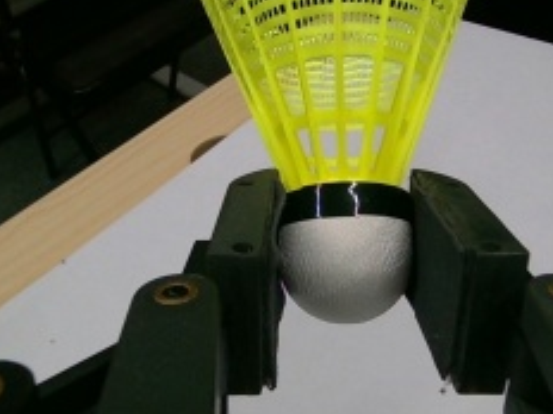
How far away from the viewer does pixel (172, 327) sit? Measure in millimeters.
Roughly 66 millimeters.
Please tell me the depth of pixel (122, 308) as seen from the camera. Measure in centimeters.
Roughly 30.9 centimeters.
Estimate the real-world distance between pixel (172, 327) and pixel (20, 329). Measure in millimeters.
Roughly 284 millimeters.
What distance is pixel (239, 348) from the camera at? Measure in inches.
Roughly 3.1 inches.
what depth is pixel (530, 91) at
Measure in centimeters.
Roughly 39.1 centimeters.
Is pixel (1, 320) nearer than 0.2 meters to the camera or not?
No.
